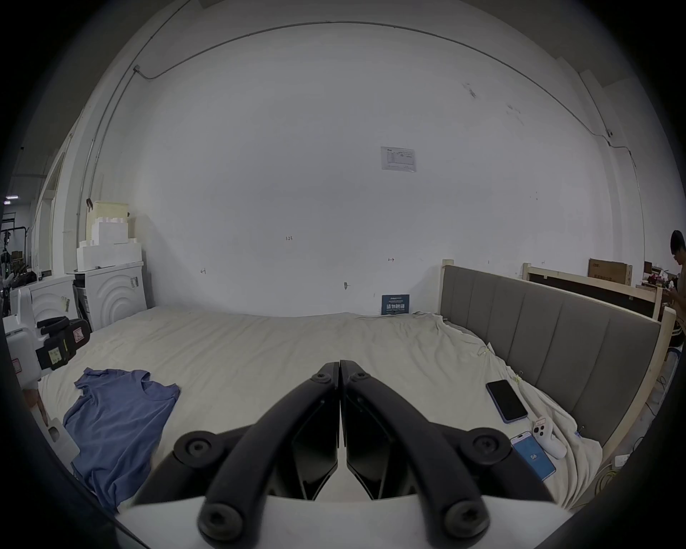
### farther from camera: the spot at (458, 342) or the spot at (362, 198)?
spot at (362, 198)

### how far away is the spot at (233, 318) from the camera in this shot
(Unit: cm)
108.9

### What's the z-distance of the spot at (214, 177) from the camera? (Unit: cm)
111.0

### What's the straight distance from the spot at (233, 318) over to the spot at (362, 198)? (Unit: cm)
105.6

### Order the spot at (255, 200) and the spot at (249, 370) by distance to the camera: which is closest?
spot at (249, 370)

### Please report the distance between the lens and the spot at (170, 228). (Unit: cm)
115.1

